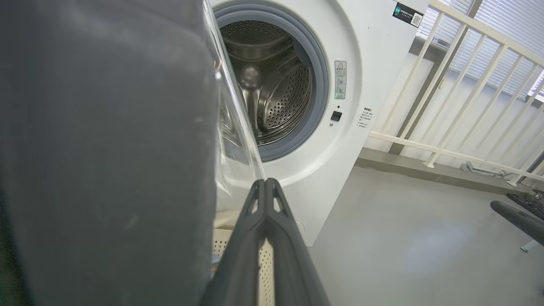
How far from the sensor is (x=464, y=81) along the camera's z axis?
3.909ft

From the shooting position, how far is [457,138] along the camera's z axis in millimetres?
1355

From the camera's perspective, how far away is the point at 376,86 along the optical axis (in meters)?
0.44

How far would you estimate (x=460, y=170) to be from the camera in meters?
1.47

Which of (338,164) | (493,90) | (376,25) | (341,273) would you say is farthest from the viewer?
(493,90)

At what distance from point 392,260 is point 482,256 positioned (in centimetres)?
47.4

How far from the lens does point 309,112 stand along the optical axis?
48.1 cm

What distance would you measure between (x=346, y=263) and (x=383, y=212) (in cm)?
40.8

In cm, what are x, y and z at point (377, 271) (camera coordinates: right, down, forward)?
(34.1, 40.0, 66.5)

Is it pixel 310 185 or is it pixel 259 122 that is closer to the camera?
pixel 310 185

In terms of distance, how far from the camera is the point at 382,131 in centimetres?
140.6

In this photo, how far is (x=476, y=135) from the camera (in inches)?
52.59

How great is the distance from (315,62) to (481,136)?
159.6 cm

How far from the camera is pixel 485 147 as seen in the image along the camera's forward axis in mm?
1380

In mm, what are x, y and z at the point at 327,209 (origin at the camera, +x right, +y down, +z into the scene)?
(159, 177, 594)

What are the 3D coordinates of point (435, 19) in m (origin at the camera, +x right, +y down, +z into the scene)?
(0.830, -0.640, 1.026)

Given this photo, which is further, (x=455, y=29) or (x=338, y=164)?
(x=455, y=29)

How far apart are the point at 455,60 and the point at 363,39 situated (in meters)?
1.17

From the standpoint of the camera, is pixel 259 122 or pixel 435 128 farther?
pixel 435 128

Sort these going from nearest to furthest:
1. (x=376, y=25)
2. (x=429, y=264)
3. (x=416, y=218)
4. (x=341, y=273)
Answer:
(x=376, y=25)
(x=341, y=273)
(x=429, y=264)
(x=416, y=218)

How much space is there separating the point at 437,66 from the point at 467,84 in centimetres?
21.9

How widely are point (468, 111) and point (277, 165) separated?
140.6 cm

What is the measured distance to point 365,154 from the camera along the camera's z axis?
140.3 centimetres
